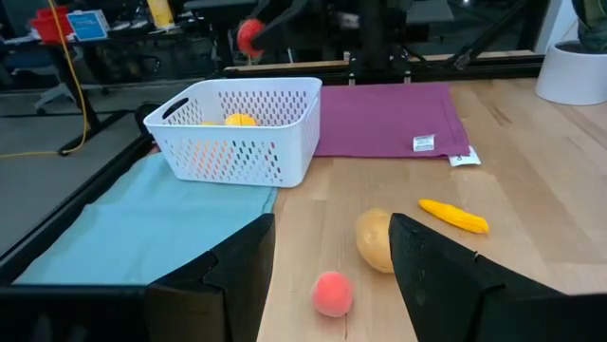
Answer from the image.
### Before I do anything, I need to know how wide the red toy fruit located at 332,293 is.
2.9 centimetres

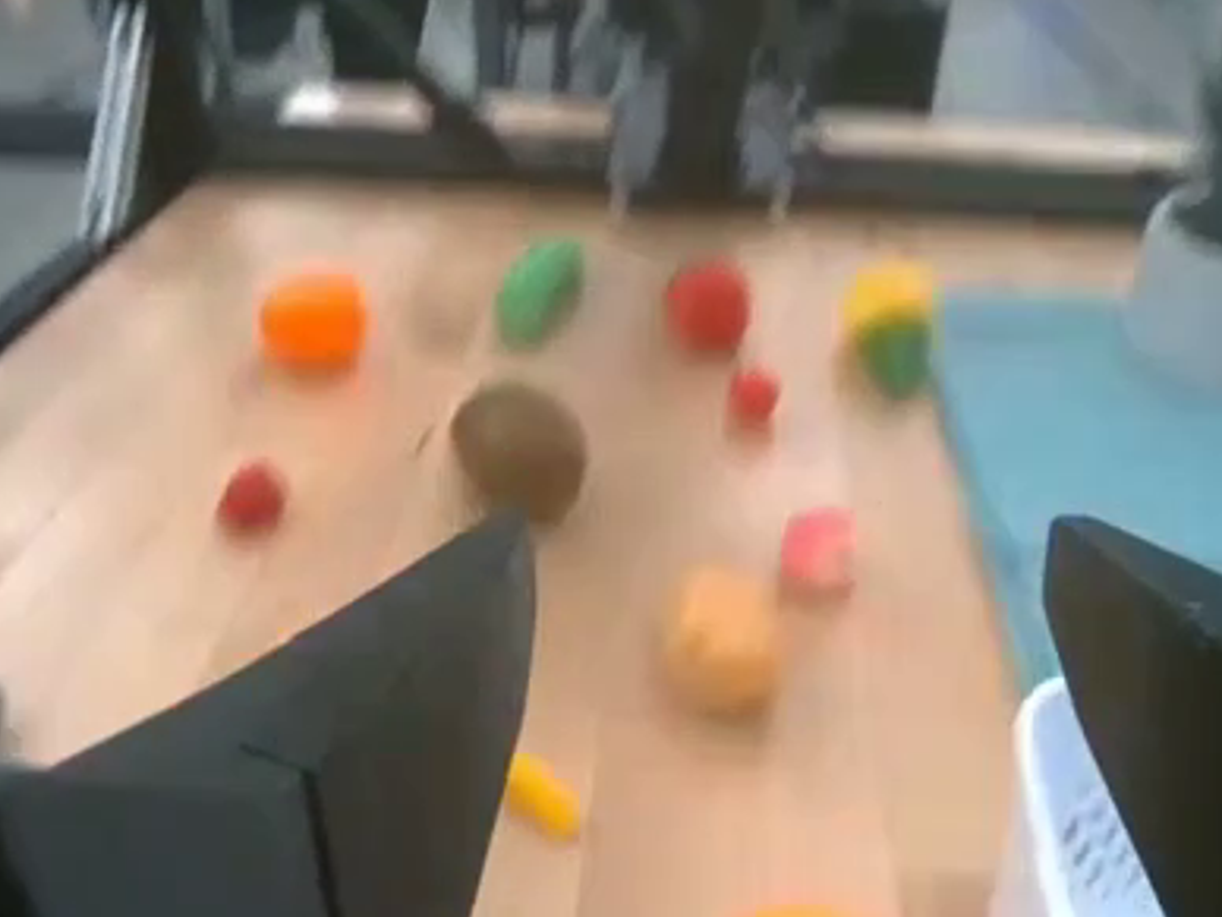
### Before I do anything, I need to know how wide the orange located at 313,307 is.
5.0 centimetres

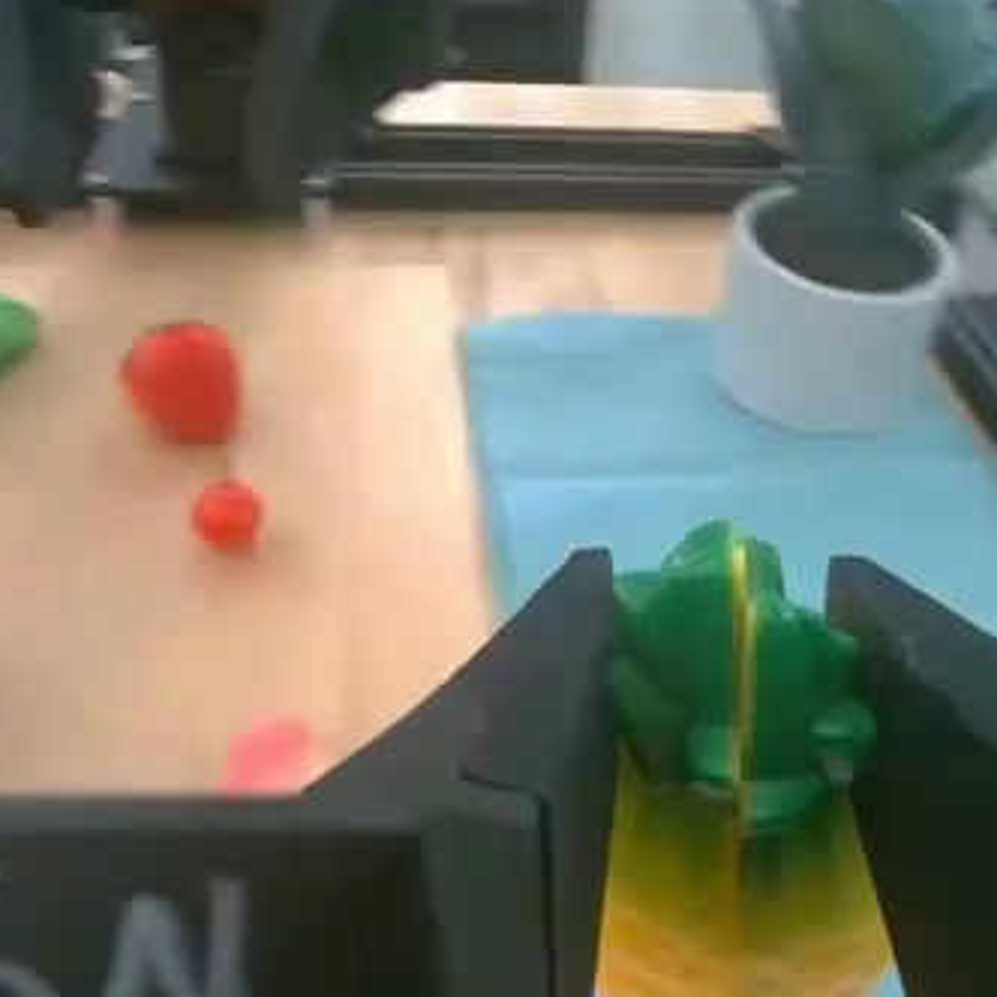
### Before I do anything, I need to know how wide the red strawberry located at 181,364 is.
4.3 centimetres

